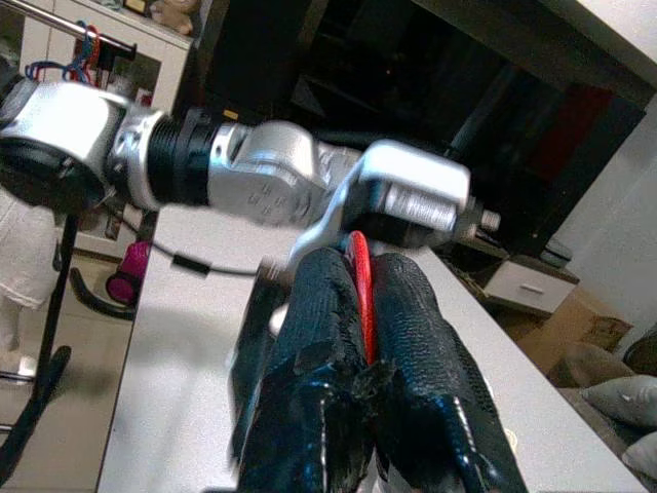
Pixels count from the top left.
Input: For my depth test, please say which of the surface at [320, 198] and the surface at [208, 312] is the farther object. Answer in JSON.
Output: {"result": "surface at [208, 312]"}
Input: For my depth test, please say which of the surface at [62, 172] and the surface at [579, 469] is the farther object. Answer in JSON.
Output: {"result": "surface at [579, 469]"}
Input: For my depth test, please say which of the surface at [411, 216] and the surface at [244, 160] is the farther object. Answer in JSON.
Output: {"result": "surface at [244, 160]"}
Input: What distance separates the surface at [154, 178] from the camera? (Unit: mm) Answer in JSON.
Output: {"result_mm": 263}
